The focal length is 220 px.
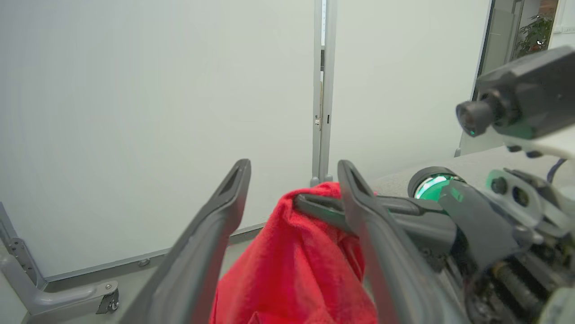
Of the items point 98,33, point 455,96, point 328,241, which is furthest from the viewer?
point 455,96

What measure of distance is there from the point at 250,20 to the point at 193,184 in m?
0.550

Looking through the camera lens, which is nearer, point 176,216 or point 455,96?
point 176,216

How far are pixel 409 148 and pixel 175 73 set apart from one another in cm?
107.0

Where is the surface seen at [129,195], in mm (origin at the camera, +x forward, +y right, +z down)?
(660, -486, 125)

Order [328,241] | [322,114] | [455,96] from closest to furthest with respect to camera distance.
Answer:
1. [328,241]
2. [322,114]
3. [455,96]

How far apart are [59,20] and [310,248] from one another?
0.758m

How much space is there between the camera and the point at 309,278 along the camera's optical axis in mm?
113

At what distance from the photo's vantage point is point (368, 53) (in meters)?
0.848

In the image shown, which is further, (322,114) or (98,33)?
(322,114)

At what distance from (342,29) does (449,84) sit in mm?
694

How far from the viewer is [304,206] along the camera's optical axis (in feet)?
0.384

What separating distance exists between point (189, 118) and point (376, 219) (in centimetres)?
69.1

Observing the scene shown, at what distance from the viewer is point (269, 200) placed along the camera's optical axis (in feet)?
2.850

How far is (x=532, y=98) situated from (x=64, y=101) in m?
0.812

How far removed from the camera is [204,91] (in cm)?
66.1

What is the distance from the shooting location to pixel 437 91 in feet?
3.478

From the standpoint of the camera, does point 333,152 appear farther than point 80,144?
Yes

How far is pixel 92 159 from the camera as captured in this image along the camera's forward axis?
594mm

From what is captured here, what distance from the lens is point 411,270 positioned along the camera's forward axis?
0.192 feet

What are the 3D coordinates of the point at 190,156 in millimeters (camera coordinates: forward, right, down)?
(701, -313, 4)

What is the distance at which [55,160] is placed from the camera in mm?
557

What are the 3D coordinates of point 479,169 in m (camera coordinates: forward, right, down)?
(0.649, 0.583, 0.045)
